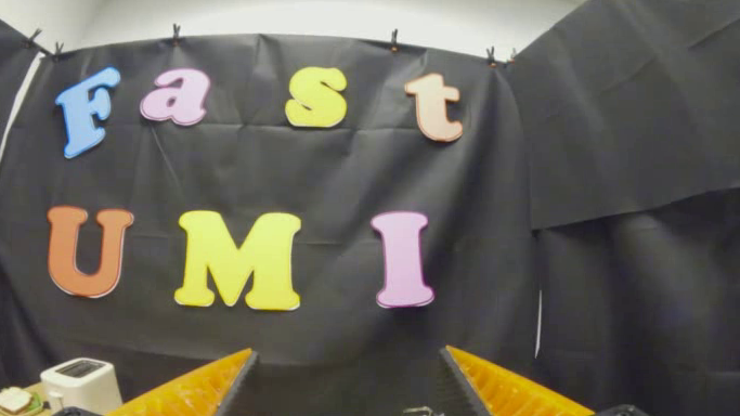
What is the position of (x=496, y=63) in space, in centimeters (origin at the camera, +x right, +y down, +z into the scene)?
(53.8, -68.5, 126.5)

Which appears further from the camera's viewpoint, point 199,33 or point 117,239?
point 199,33

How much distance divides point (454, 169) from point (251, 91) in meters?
0.731

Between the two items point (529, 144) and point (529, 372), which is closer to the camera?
point (529, 372)

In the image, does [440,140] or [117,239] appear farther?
[440,140]

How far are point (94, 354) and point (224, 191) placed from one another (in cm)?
72.1

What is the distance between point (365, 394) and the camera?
861 millimetres

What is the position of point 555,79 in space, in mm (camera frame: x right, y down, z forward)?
(623, -486, 961)

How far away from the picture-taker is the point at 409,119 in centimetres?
111.5

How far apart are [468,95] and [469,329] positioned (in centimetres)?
90.8

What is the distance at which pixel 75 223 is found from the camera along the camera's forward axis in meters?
0.766

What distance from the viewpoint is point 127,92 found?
0.925 meters

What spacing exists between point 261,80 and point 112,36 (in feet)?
4.378

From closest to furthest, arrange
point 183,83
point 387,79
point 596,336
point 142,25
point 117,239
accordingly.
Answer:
point 596,336, point 117,239, point 183,83, point 387,79, point 142,25

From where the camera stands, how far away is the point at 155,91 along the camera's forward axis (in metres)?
0.953

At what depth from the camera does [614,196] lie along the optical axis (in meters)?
0.721

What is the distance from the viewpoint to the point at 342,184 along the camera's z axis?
3.371 feet

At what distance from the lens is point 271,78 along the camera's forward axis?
3.594 feet

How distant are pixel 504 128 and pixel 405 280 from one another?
2.283 ft

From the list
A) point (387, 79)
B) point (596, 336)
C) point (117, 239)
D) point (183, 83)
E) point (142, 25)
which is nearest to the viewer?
point (596, 336)

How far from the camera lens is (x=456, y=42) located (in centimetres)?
131.0

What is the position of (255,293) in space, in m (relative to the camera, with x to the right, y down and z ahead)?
(-0.317, 0.268, 0.899)

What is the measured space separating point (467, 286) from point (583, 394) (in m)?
0.523
